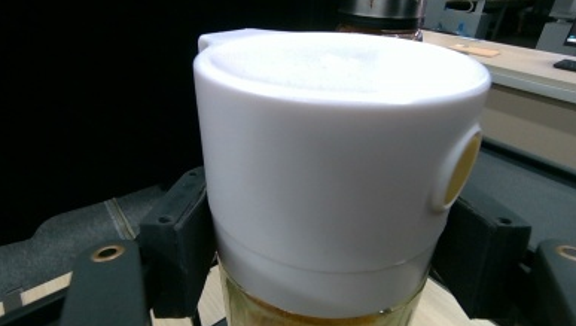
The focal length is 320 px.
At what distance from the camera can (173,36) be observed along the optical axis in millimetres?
1241

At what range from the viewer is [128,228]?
137.0 cm

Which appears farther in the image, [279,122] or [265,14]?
[265,14]

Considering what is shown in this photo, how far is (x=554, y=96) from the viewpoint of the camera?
1.237 m

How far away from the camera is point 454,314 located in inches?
18.81

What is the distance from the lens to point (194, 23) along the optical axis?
1.265 m

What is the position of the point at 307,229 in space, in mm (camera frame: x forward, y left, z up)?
(52, -3, -11)

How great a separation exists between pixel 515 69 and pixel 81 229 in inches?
77.33

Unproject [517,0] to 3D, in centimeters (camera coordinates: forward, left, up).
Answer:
(504.8, -360.5, 255.4)

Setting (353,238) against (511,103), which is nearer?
(353,238)

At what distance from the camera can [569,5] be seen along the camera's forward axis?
4058 millimetres

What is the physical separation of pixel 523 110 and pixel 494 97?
0.122 meters

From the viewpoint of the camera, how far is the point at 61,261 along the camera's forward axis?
119.2cm

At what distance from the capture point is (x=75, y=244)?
50.14 inches

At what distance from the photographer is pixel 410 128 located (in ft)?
0.142

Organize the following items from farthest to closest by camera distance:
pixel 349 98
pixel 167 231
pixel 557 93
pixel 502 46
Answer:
pixel 502 46 > pixel 557 93 > pixel 167 231 > pixel 349 98

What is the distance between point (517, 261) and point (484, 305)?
0.012 m

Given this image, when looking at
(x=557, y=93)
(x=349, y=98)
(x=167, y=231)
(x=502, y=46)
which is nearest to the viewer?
(x=349, y=98)

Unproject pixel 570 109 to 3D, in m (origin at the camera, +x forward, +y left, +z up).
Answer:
(1.214, -1.072, 0.204)

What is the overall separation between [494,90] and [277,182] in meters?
1.652

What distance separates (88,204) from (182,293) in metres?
1.535

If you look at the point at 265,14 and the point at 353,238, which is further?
the point at 265,14
